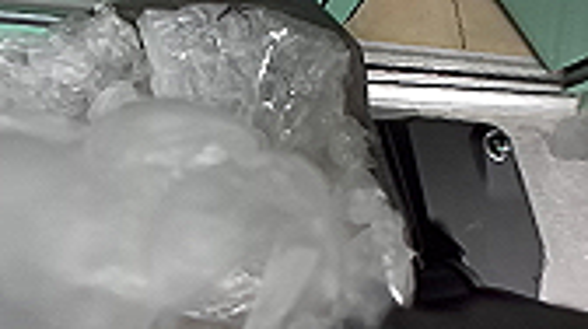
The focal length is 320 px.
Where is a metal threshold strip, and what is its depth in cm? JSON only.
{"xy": [425, 78], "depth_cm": 92.9}
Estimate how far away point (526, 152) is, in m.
1.040
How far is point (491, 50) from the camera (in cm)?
104.0
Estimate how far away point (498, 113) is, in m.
1.026
